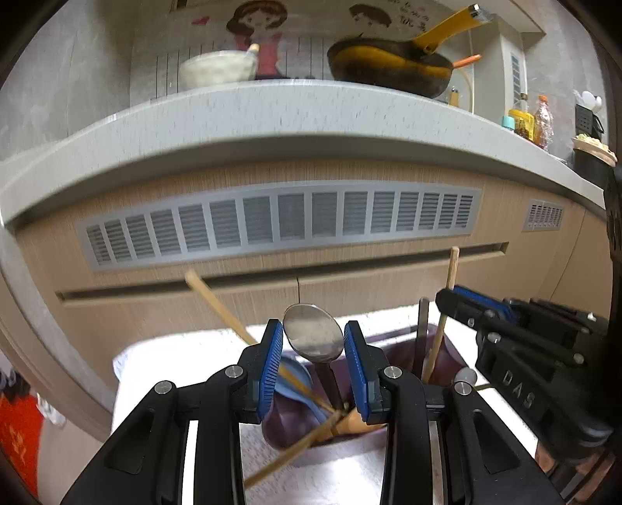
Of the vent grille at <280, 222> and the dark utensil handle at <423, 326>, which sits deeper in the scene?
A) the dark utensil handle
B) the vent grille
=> B
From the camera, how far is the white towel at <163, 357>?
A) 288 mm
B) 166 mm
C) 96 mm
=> A
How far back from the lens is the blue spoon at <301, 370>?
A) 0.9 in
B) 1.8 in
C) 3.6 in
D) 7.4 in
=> D
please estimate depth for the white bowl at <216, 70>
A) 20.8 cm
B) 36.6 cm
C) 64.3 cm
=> A
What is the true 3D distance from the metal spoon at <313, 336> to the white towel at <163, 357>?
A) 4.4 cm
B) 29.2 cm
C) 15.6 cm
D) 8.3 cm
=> B
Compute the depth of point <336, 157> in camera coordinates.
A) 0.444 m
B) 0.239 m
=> B
